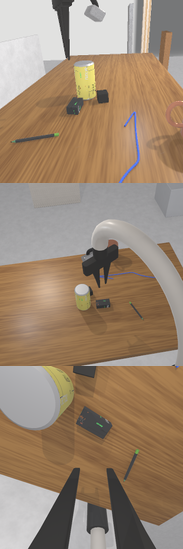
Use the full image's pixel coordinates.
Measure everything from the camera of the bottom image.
Operator: When you look at this picture and think about how far things are from the camera, which would you say is nearer, the can at pixel (x=34, y=395) or the pen at pixel (x=131, y=464)?
Robot: the can
Operator: From where the camera is, is the box at pixel (x=94, y=423) the more distant one compared to the spot at (x=102, y=498)? (yes/no)
Robot: no
Operator: how far is it the box at pixel (x=94, y=423) to the can at pixel (x=34, y=395)
A rough figure will do.
Robot: 128 millimetres
Operator: What's the distance to the spot at (x=167, y=413) from the camera position? A rough figure will do.
Robot: 239 millimetres
Operator: What is the distance between the camera and the spot at (x=142, y=367)? A rough figure will do.
Robot: 198 millimetres
Operator: How far away does the spot at (x=151, y=376) sit from the point where this was shot? A rough figure will do.
Robot: 204 millimetres
